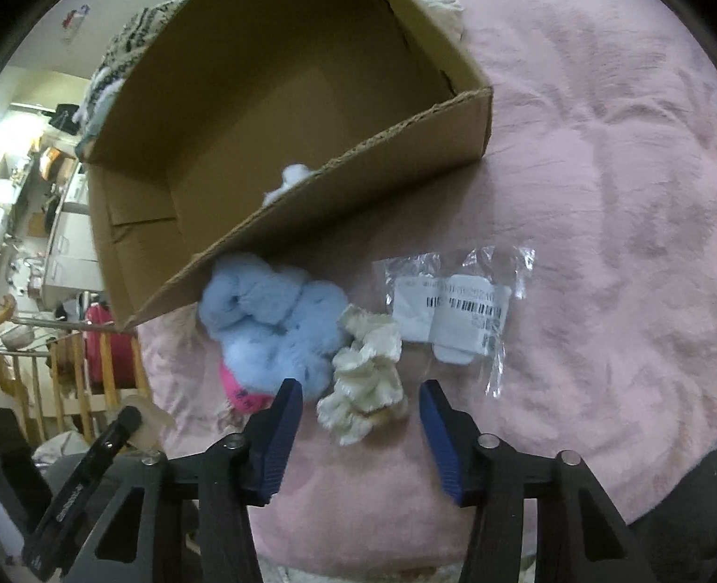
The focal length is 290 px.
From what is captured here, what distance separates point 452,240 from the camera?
0.133 m

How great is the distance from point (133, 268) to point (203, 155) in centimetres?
12.8

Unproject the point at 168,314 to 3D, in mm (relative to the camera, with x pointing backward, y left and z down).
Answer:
(-283, 221, 23)

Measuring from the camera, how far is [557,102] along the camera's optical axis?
123mm

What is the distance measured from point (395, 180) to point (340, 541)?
193 millimetres

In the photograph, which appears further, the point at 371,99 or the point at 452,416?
the point at 371,99

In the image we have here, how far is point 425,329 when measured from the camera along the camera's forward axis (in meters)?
0.129

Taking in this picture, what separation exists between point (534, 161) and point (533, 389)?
11.0 cm

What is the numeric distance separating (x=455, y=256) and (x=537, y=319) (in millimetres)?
48

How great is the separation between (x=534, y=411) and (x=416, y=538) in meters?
0.085

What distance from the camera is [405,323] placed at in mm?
132

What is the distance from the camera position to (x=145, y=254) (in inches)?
8.84

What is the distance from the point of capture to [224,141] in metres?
0.220

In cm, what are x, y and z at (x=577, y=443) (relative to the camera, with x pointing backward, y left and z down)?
(-8.1, -9.1, 6.1)

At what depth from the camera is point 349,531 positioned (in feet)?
0.384

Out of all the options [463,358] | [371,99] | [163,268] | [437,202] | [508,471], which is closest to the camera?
[508,471]

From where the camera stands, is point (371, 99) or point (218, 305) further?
point (371, 99)

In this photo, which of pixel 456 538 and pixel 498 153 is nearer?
pixel 456 538

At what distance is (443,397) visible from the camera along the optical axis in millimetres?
98

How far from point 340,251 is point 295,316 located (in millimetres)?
50

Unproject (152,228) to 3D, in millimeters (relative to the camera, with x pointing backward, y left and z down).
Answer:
(-237, 211, -69)

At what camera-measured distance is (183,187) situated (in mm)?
254

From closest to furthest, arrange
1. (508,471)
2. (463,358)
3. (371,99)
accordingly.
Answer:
(508,471) < (463,358) < (371,99)
